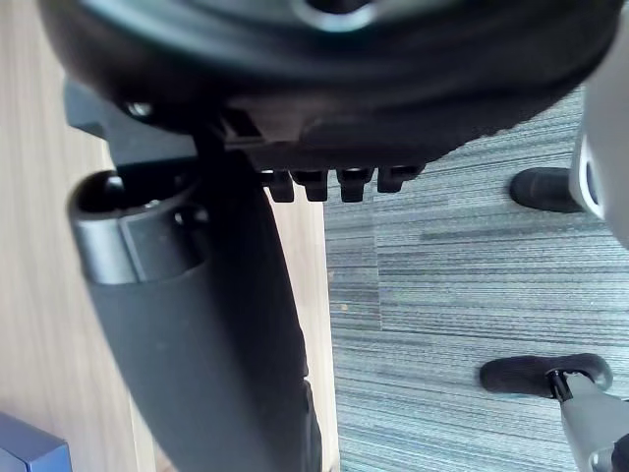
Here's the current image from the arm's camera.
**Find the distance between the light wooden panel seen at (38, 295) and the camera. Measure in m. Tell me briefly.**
The range from the camera to the light wooden panel seen at (38, 295) is 0.300 m.

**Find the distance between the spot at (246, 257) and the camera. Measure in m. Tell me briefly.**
The range from the camera to the spot at (246, 257) is 0.060 m.

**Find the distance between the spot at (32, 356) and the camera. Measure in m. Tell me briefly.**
The range from the camera to the spot at (32, 356) is 0.314 m.

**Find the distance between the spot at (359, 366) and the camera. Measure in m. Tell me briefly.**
The range from the camera to the spot at (359, 366) is 0.641 m.

